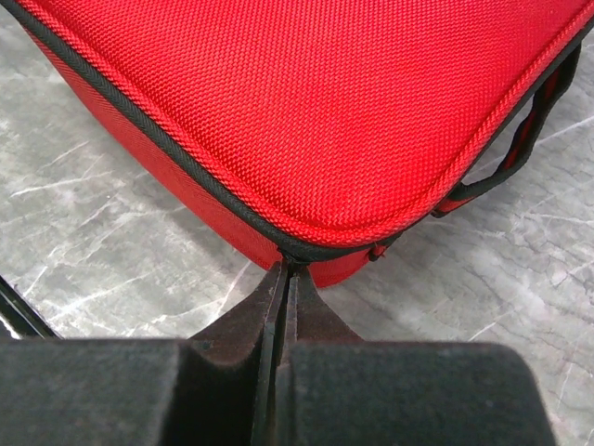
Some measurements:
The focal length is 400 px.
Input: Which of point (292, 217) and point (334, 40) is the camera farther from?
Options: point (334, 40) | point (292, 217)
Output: point (334, 40)
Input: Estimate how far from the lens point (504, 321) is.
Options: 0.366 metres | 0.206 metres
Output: 0.206 metres
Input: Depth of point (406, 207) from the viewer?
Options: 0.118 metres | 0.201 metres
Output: 0.118 metres
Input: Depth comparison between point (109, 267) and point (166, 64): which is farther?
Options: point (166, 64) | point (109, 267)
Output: point (109, 267)
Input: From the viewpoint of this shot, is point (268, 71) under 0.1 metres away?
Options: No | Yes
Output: No
